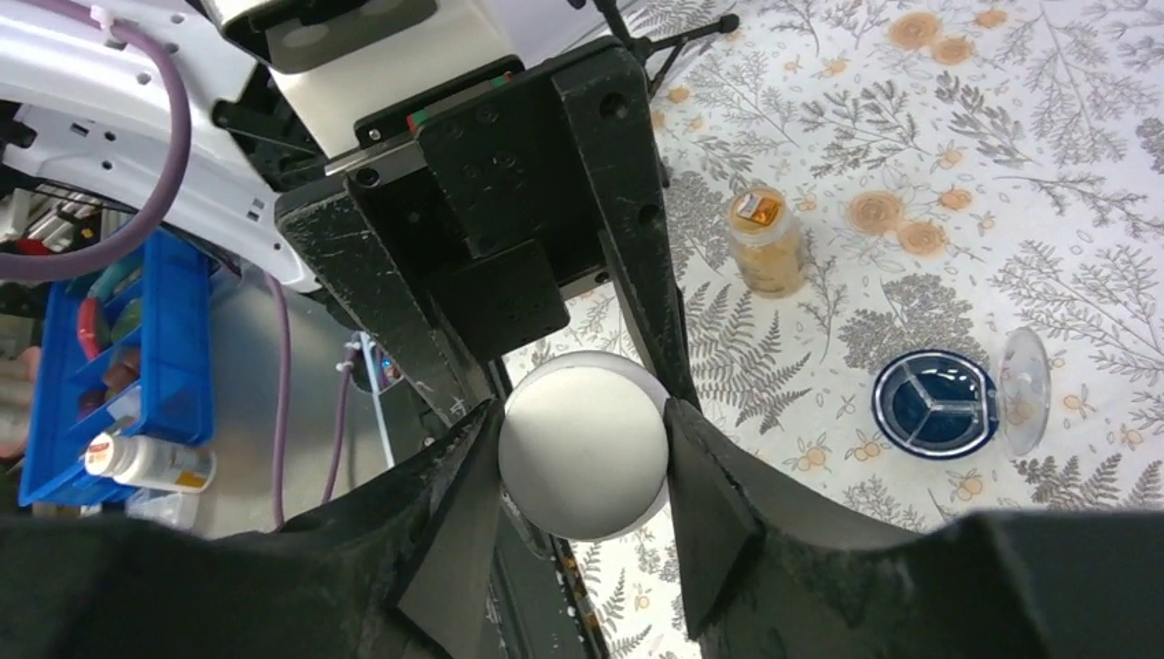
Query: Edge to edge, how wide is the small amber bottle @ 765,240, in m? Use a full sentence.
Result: A gripper closing on the small amber bottle @ 765,240 needs an opening of about 0.049 m.
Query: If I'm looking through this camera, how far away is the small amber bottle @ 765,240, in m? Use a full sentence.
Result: In this image, the depth of the small amber bottle @ 765,240 is roughly 0.400 m.
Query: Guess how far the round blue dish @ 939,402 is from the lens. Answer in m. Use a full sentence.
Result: The depth of the round blue dish @ 939,402 is 0.390 m.
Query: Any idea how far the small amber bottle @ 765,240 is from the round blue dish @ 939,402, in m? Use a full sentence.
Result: The small amber bottle @ 765,240 and the round blue dish @ 939,402 are 0.157 m apart.
